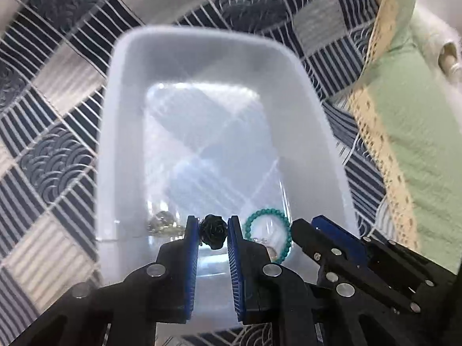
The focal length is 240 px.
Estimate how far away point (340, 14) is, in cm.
24.6
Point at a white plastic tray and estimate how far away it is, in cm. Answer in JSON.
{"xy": [130, 122], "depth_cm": 21.3}
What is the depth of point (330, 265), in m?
0.113
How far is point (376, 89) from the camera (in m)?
0.303
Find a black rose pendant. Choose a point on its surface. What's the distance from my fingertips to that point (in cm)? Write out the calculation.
Where the fingertips would meet: at (207, 226), depth ~ 13.1 cm
Black rose pendant: at (214, 235), depth ~ 12.0 cm
Forward = object depth - fingertip depth = 12.0 - 13.1 = -1.1 cm
Right of the fingertips ~ 0.3 cm
Down from the fingertips ~ 0.2 cm
Distance = sqrt(forward**2 + right**2 + down**2) = sqrt((-1.1)**2 + 0.3**2 + 0.2**2) = 1.2 cm
